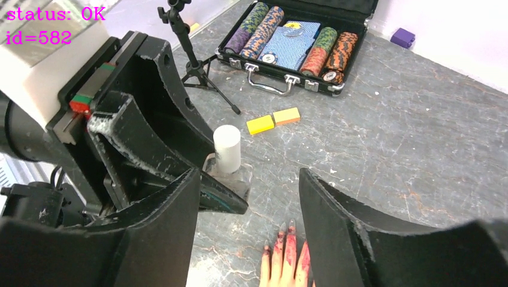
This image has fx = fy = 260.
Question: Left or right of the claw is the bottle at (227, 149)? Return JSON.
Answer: {"answer": "left"}

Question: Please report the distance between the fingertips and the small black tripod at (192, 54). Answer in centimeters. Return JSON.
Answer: {"answer_cm": 41.3}

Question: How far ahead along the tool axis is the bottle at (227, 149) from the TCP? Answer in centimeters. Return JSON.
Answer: {"answer_cm": 1.0}

